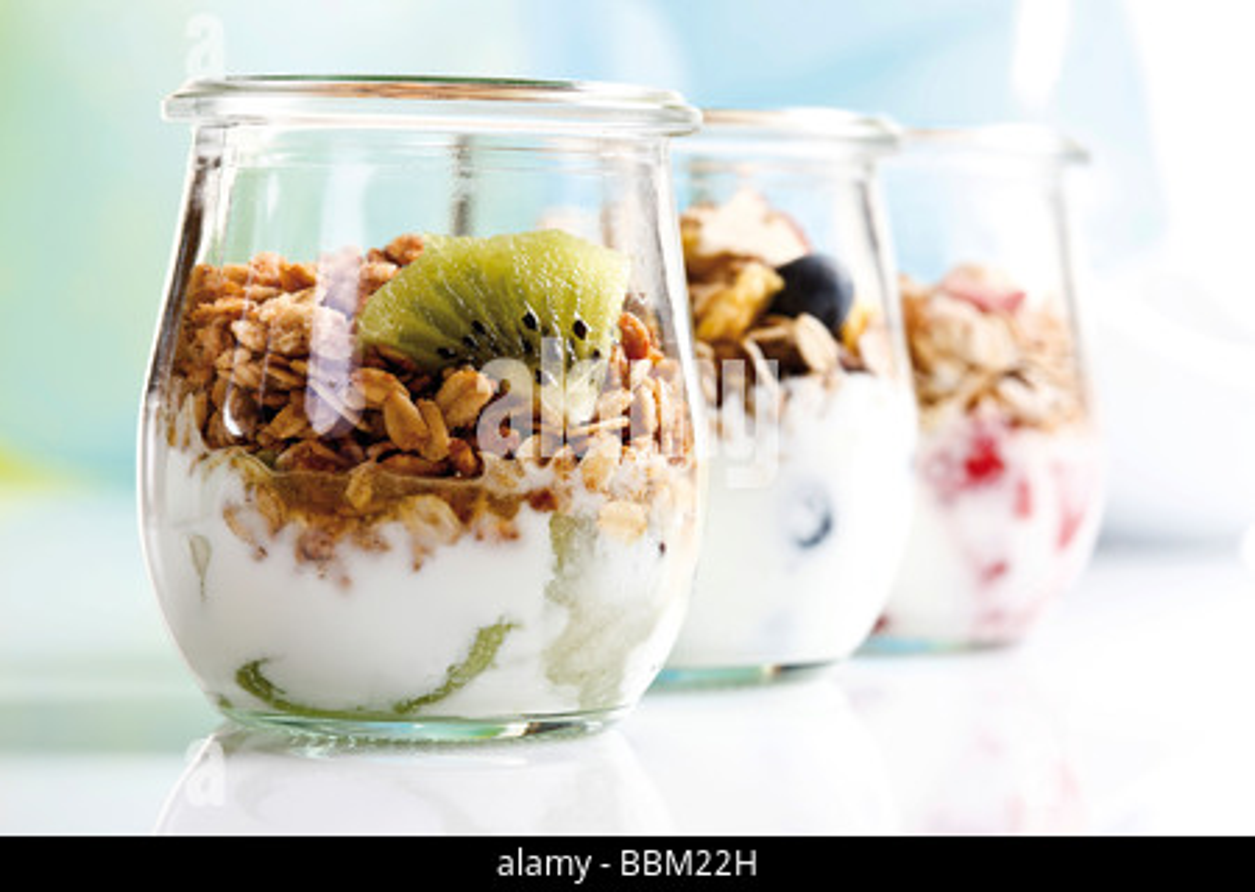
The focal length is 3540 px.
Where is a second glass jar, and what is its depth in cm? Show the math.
Position in the image: (793, 388)
Endpoints: (787, 673), (793, 110)
Span in the image = √((793 - 787)² + (673 - 110)²) = 563 px
Real span ≈ 8.1 cm
Depth = focal length × real span / span in the image = 3540 × 8.1 / 563 = 50.9 cm
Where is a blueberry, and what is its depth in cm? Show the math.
Position in the image: (815, 291)
Endpoints: (776, 271), (852, 302)
Span in the image = √((852 - 776)² + (302 - 271)²) = 82 px
Real span ≈ 1.2 cm
Depth = focal length × real span / span in the image = 3540 × 1.2 / 82 = 51.8 cm
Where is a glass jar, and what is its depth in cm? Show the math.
Position in the image: (422, 408)
Endpoints: (416, 737), (433, 79)
Span in the image = √((433 - 416)² + (737 - 79)²) = 658 px
Real span ≈ 8.3 cm
Depth = focal length × real span / span in the image = 3540 × 8.3 / 658 = 44.7 cm
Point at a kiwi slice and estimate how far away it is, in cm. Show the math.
Position in the image: (500, 302)
Endpoints: (361, 316), (626, 291)
Span in the image = √((626 - 361)² + (316 - 291)²) = 266 px
Real span ≈ 3.3 cm
Depth = focal length × real span / span in the image = 3540 × 3.3 / 266 = 43.9 cm
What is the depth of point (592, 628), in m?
0.448
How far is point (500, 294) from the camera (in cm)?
43.7
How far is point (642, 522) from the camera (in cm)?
44.9
